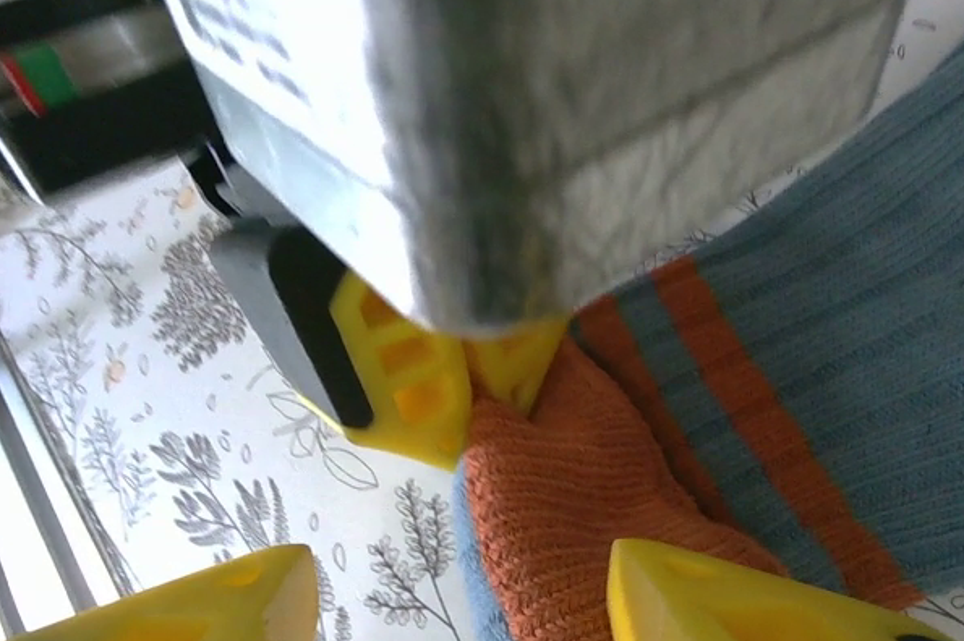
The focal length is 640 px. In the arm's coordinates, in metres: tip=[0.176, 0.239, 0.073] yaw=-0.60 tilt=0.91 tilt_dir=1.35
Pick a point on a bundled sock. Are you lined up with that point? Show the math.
Bundled sock: at (759, 408)
Where the gripper would land if it went straight down: (491, 572)
Error right in the image ~ 0.044 m
Error up in the image ~ 0.031 m
Image right, in the arm's axes = (cos(yaw), sin(yaw)) = (cos(-0.60), sin(-0.60)) = (0.825, -0.565)
Image up, in the arm's axes = (-sin(yaw), cos(yaw)) = (0.565, 0.825)
Move = error right * image right + error up * image up = 0.044 * (0.825, -0.565) + 0.031 * (0.565, 0.825) = (0.054, 0.001) m
Target = tip + move = (0.176, 0.239) + (0.054, 0.001) = (0.230, 0.240) m
Distance to move = sqrt(0.054**2 + 0.001**2) = 0.054 m
Lined up (within 0.02 m)? 0.054 >= 0.02, so no
